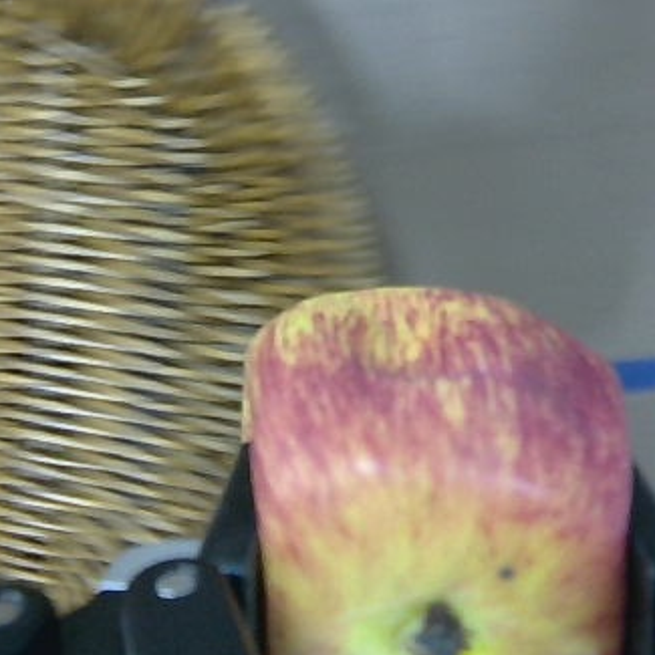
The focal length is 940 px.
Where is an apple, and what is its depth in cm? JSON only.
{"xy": [440, 442], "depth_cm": 12.9}
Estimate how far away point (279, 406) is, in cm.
14.1
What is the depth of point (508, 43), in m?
0.25
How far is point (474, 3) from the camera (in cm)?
24.9
